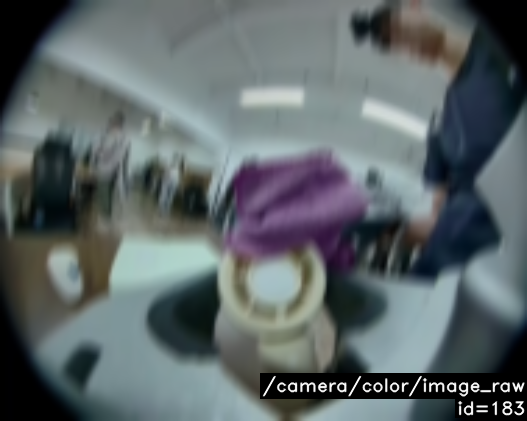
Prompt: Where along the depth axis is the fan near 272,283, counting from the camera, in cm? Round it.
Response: approx. 7 cm

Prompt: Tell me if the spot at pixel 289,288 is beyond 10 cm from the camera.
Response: no

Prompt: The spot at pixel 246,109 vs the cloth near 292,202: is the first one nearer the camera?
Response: no

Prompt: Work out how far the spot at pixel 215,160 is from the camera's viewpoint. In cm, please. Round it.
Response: approx. 367 cm

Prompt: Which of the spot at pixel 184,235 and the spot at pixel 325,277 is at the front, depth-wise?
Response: the spot at pixel 325,277

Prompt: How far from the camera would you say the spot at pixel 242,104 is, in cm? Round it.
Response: approx. 274 cm

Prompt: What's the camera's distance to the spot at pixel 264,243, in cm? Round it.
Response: approx. 7 cm

